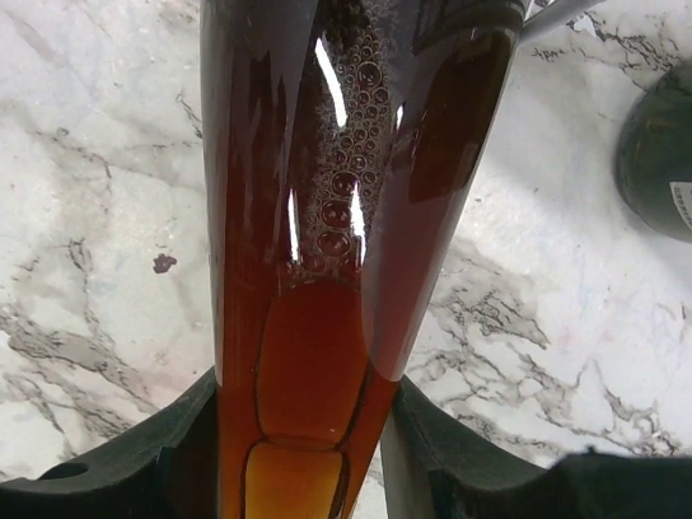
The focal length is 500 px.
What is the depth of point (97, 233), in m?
0.197
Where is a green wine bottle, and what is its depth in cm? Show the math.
Location: (676, 143)
Edge pixels: (674, 68), (674, 237)
Size in the image = 237 - 68 = 169 px
Real size ~ 6.1 cm
Depth = focal length * real size / size in the image = 500 * 6.1 / 169 = 18.0 cm
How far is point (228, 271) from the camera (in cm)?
10.1
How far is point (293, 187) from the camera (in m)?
0.091
